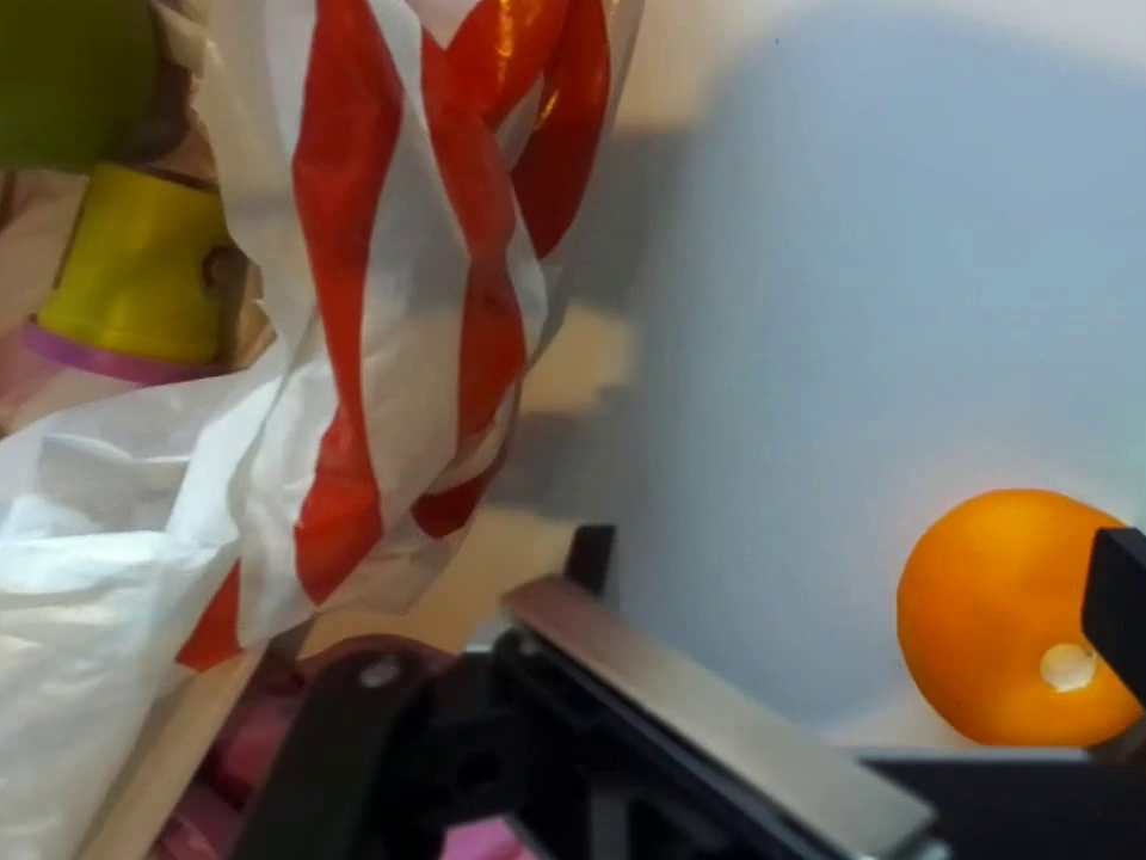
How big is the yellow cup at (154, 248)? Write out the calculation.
Actual size ~ 5.8 cm
Opposite edges: (125, 379), (171, 178)
Size in pixels = sqrt((171 - 125)**2 + (379 - 178)**2) = 206 px
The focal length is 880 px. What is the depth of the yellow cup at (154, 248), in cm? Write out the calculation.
Distance = focal length * actual size / size in pixels = 880 * 5.8 / 206 = 24.8 cm
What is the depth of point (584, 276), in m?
0.28
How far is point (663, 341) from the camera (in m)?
0.28
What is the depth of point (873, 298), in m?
0.27
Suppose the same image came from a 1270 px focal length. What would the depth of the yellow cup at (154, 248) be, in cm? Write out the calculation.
Distance = focal length * actual size / size in pixels = 1270 * 5.8 / 206 = 35.8 cm
